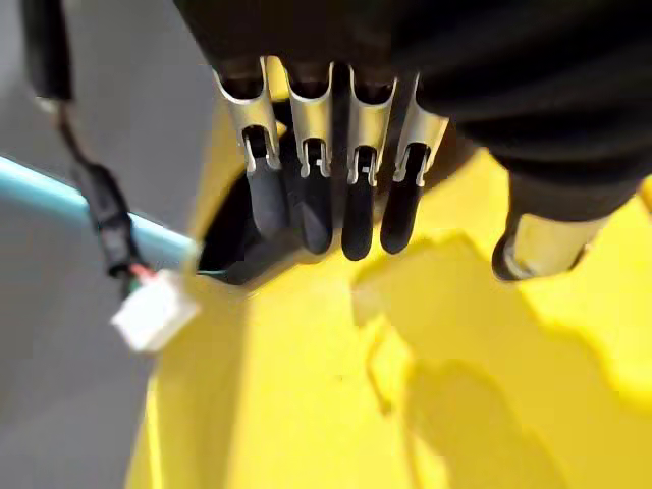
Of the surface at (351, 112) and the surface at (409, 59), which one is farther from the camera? surface at (351, 112)
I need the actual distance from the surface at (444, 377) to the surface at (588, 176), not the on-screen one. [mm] 159
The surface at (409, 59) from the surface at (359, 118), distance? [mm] 38
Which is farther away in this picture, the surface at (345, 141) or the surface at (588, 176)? surface at (345, 141)
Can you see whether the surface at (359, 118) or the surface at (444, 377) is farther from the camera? surface at (444, 377)
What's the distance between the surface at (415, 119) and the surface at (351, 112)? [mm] 20
